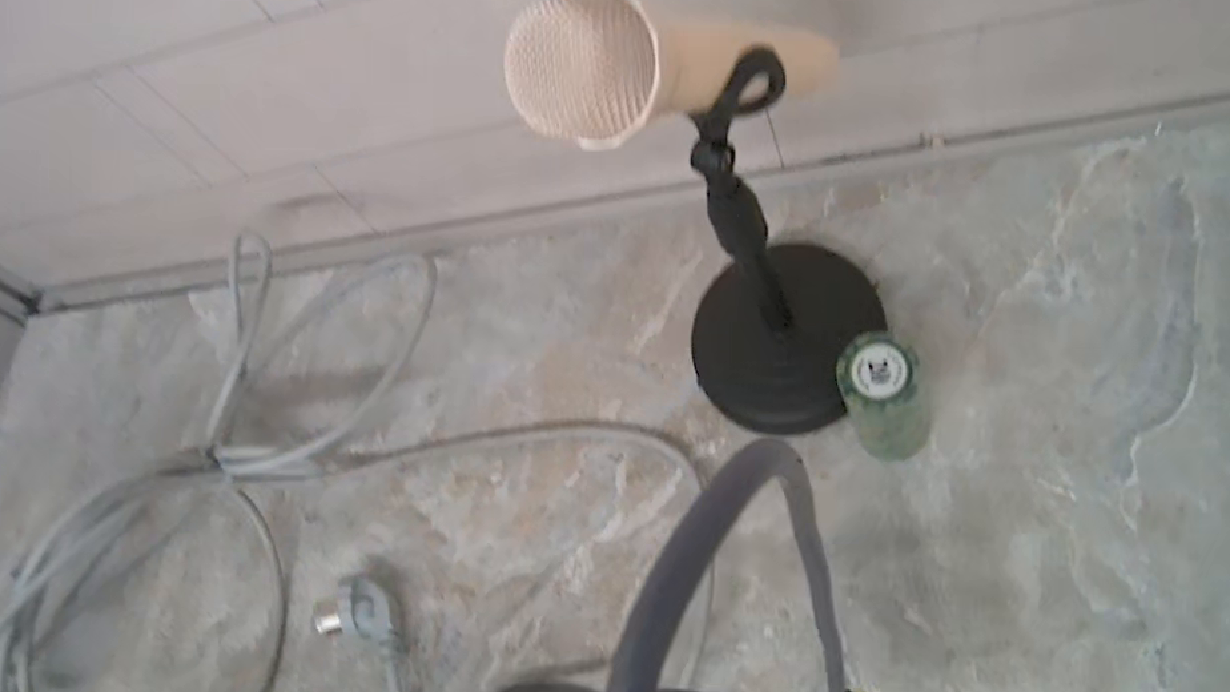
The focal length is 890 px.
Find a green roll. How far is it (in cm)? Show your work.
Pixel: (880, 366)
Edges: (869, 333), (896, 460)
Apparent size = √((896 − 869)² + (460 − 333)²) = 130 px
Physical size ≈ 7.0 cm
Distance from the camera = focal length × physical size ÷ apparent size = 890 × 7.0 ÷ 130 = 47.9 cm
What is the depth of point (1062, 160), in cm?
53.7
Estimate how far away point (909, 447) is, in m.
0.481
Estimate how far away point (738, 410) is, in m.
0.525
